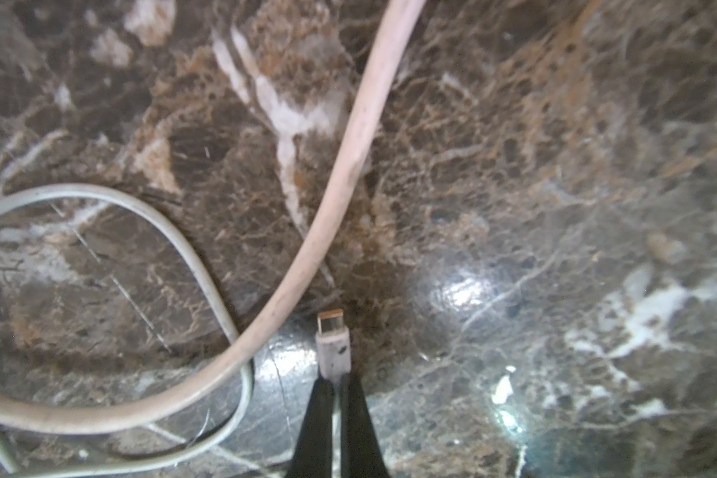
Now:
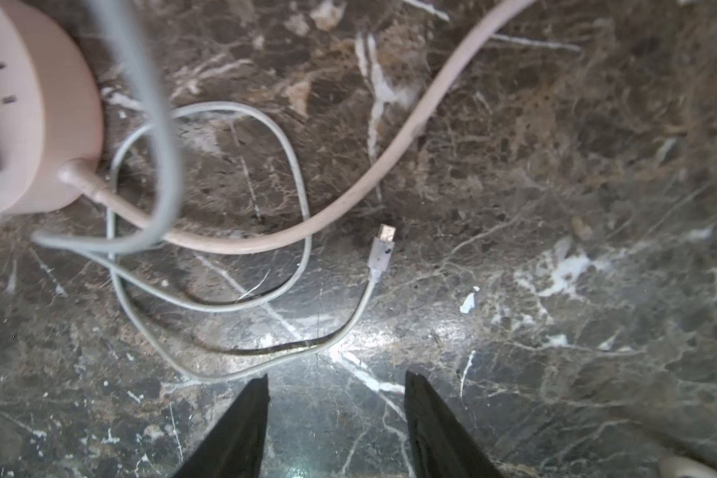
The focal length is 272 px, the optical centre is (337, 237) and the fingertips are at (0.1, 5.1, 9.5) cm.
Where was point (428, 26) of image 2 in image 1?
out of view
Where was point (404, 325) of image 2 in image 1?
[417, 436]
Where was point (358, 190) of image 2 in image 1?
[289, 289]
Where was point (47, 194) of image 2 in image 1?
out of view
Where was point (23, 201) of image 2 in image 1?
out of view
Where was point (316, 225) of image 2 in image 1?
[244, 354]
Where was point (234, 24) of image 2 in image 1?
[15, 79]
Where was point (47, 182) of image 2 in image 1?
out of view
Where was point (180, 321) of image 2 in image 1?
out of view
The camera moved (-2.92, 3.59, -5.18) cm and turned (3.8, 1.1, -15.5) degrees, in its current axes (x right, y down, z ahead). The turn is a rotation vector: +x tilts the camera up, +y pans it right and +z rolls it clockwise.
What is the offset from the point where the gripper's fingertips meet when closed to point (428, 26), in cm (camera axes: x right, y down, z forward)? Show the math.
In image 1: out of view, so can't triangulate
Depth by eye ≈ 12.0 cm
Right of the camera ≈ 4.0 cm
Down from the camera ≈ -8.7 cm
Offset = (right, down, depth) - fingertips = (4.0, -8.7, 12.0) - (0.1, 5.1, 9.5) = (3.9, -13.8, 2.5) cm
Is that point where the fingertips would close? no
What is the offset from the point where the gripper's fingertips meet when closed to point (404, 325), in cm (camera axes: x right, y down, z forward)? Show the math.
In image 1: (417, 436)
Lens distortion: small
Without the rotation = (417, 436) rotated by (-3.8, -1.1, 15.5) degrees = (354, 479)
Shift in y = 479 - 325 = 154 px
Pixels from centre = 479 - 237 = 242 px
Depth = (focal length · move down - pixels from centre · move ahead) / shift = (272 · 3.59 - 242 · (-5.18)) / 154 = (976.48 - (-1253.56)) / 154 = 2230.04 / 154 = 14.5 cm
Right of the camera ≈ 3.6 cm
Down from the camera ≈ 4.4 cm
Offset = (right, down, depth) - fingertips = (3.6, 4.4, 14.5) - (0.1, 5.1, 9.5) = (3.5, -0.7, 5.0) cm
Is that point where the fingertips would close? no
